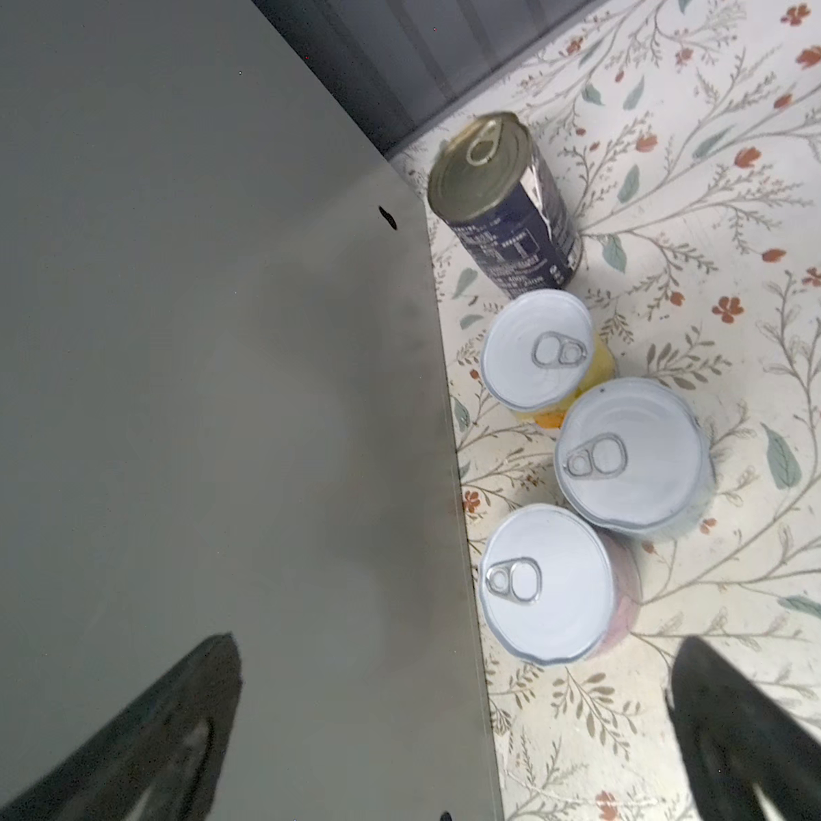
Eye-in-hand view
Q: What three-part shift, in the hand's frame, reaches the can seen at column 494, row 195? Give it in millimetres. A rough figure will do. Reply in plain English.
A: From the current fingertip position, the can seen at column 494, row 195 is reached by moving 27 mm right, 66 mm up and 239 mm forward.
